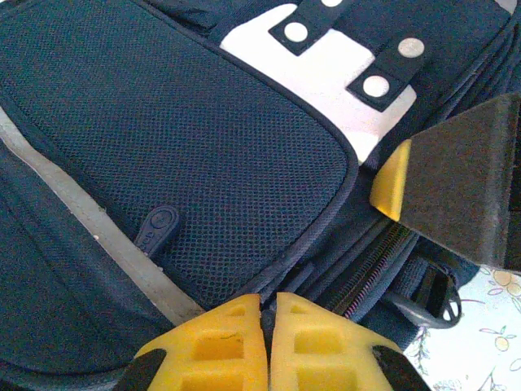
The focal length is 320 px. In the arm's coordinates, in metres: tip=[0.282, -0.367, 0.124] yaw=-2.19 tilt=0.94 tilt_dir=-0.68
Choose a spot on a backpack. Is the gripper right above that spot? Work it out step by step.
Backpack: pixel (196, 148)
Spot straight below the gripper: (264, 321)
Gap right in the image ≈ -0.031 m
Gap up in the image ≈ 0.076 m
Image right, in the arm's axes = (cos(yaw), sin(yaw)) = (cos(-2.19), sin(-2.19)) = (-0.580, -0.814)
Image up, in the arm's axes = (-sin(yaw), cos(yaw)) = (0.814, -0.580)
Move = gap right · image right + gap up · image up = -0.031 · (-0.580, -0.814) + 0.076 · (0.814, -0.580) = (0.080, -0.019) m
New position = tip + move = (0.282, -0.367) + (0.080, -0.019) = (0.362, -0.386) m
Distance to move = √(0.080² + (-0.019)²) = 0.082 m
Lined up (within 0.02 m)? 0.082 ≥ 0.02, so no
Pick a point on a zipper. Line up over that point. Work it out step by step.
Zipper: pixel (344, 296)
Spot straight below the gripper: (264, 321)
Gap right in the image ≈ 0.032 m
Gap up in the image ≈ 0.010 m
Image right, in the arm's axes = (cos(yaw), sin(yaw)) = (cos(-2.19), sin(-2.19)) = (-0.580, -0.814)
Image up, in the arm's axes = (-sin(yaw), cos(yaw)) = (0.814, -0.580)
Move = gap right · image right + gap up · image up = 0.032 · (-0.580, -0.814) + 0.010 · (0.814, -0.580) = (-0.010, -0.032) m
New position = tip + move = (0.282, -0.367) + (-0.010, -0.032) = (0.272, -0.399) m
Distance to move = √((-0.010)² + (-0.032)²) = 0.034 m
Lined up before moving (within 0.02 m)? 0.034 ≥ 0.02, so no
